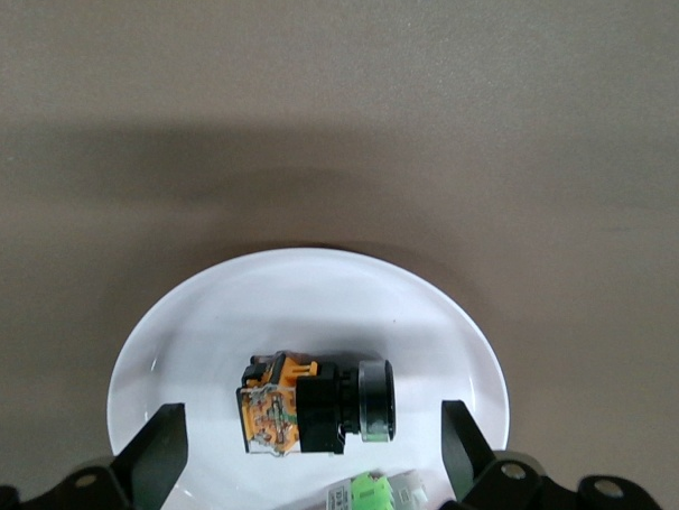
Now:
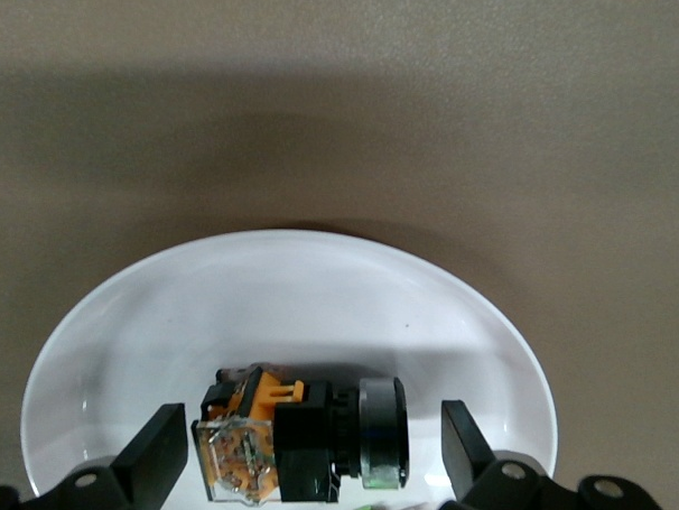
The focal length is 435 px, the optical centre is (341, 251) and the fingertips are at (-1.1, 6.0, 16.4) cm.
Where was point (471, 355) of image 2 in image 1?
[442, 343]
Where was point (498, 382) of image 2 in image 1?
[463, 362]
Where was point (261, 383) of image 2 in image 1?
[285, 364]
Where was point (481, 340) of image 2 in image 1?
[450, 332]
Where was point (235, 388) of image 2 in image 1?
[266, 368]
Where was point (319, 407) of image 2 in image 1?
[329, 379]
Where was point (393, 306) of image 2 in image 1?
[384, 306]
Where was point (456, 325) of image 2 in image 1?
[431, 321]
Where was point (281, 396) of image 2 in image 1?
[301, 372]
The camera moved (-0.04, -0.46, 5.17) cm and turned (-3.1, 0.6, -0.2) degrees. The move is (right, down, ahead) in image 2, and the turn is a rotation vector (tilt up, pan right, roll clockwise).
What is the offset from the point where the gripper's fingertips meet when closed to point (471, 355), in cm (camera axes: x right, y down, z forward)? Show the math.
In image 1: (442, 343)
Lens distortion: small
Without the rotation = (442, 343) rotated by (3.1, -0.6, 0.2) degrees = (436, 319)
Disparity in y = 319 - 355 = -36 px
Pixels from centre = 319 - 251 = 68 px
Depth = (focal length * move down - pixels from centre * move ahead) / disparity = (435 * (-0.46) - 68 * 5.17) / (-36) = (-200.1 - 351.56) / (-36) = -551.66 / (-36) = 15.3 cm
Right of the camera = (x - centre x) * depth / focal length = (471 - 341) * 15.3 / 435 = 4.6 cm
Down from the camera = (y - centre y) * depth / focal length = (355 - 251) * 15.3 / 435 = 3.7 cm
From the fingertips = (right, down, depth) - fingertips = (4.6, 3.7, 15.3) - (-1.1, 6.0, 16.4) = (5.7, -2.3, -1.1) cm
Is that point where the fingertips would close? no
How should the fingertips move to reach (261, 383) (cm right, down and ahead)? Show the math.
In image 1: (285, 364)
Lens distortion: small
Without the rotation = (285, 364) rotated by (3.1, -0.6, 0.2) degrees = (281, 339)
Disparity in y = 339 - 383 = -44 px
Pixels from centre = 339 - 251 = 88 px
Depth = (focal length * move down - pixels from centre * move ahead) / disparity = (435 * (-0.46) - 88 * 5.17) / (-44) = (-200.1 - 454.96) / (-44) = -655.06 / (-44) = 14.9 cm
Right of the camera = (x - centre x) * depth / focal length = (261 - 341) * 14.9 / 435 = -2.7 cm
Down from the camera = (y - centre y) * depth / focal length = (383 - 251) * 14.9 / 435 = 4.5 cm
From the fingertips = (right, down, depth) - fingertips = (-2.7, 4.5, 14.9) - (-1.1, 6.0, 16.4) = (-1.6, -1.5, -1.5) cm
Is that point where the fingertips would close? maybe
